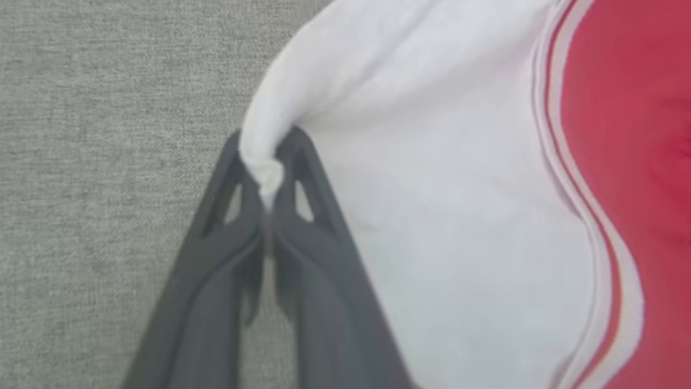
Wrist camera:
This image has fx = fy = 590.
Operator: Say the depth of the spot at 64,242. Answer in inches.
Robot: approx. 6.5 inches
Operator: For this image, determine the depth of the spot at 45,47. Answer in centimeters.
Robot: approx. 17.4 centimeters
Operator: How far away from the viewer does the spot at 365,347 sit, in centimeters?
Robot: approx. 6.7 centimeters
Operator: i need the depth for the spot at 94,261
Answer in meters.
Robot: approx. 0.166 meters
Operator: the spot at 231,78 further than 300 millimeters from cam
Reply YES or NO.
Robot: NO
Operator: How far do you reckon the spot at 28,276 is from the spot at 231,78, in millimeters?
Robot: approx. 83 millimeters
